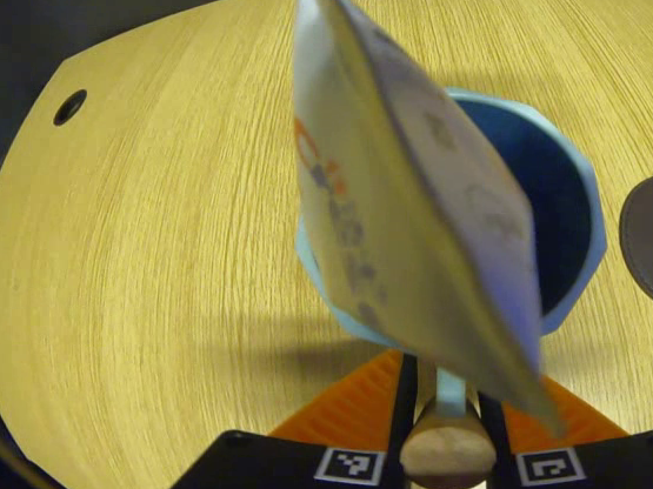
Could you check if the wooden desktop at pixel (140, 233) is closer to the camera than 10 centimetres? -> Nope
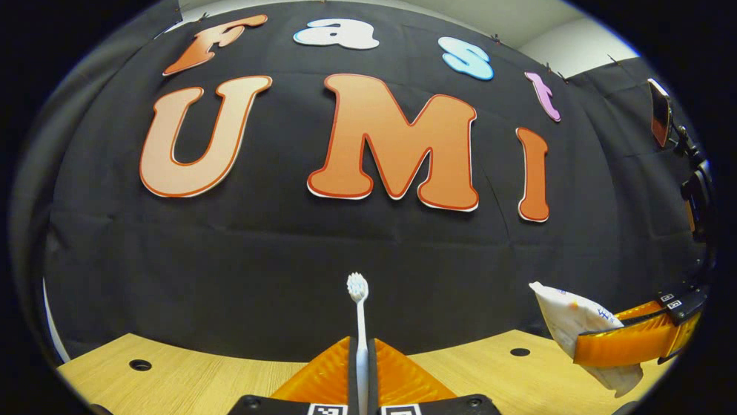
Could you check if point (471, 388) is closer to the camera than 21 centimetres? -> Nope
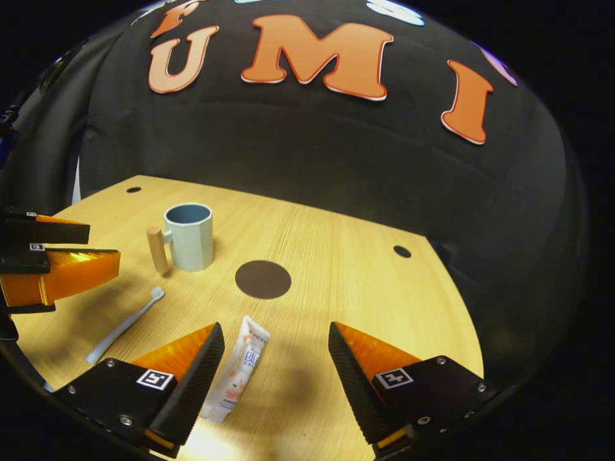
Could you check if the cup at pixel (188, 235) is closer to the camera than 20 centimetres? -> Nope
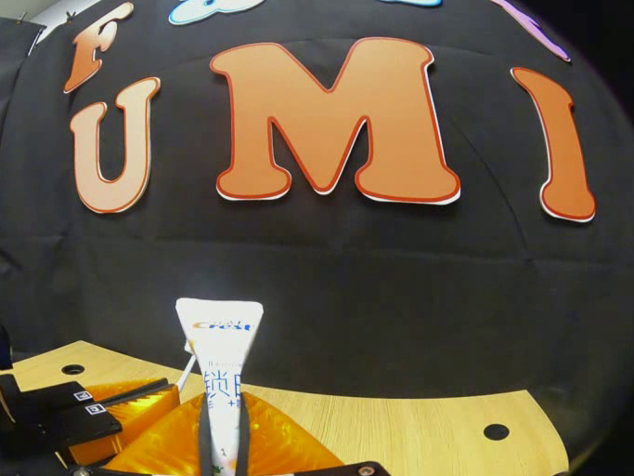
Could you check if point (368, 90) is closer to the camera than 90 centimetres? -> Yep
